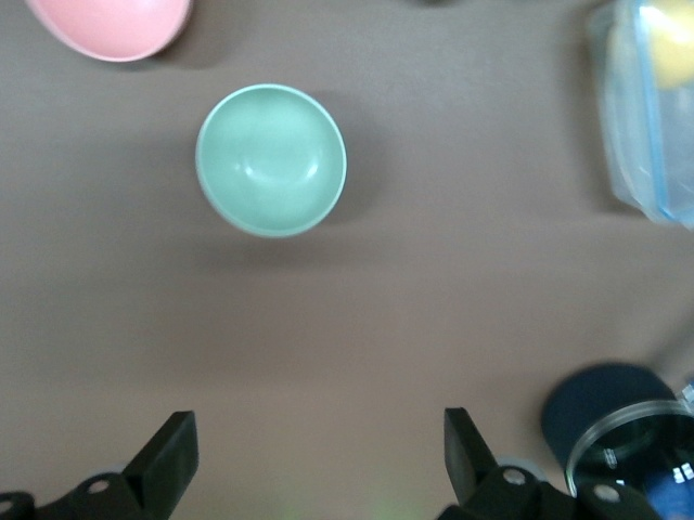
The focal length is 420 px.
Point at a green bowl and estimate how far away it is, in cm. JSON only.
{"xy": [271, 157], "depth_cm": 42.3}
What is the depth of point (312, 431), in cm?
55.0
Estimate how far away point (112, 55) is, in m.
0.37
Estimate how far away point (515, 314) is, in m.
0.48
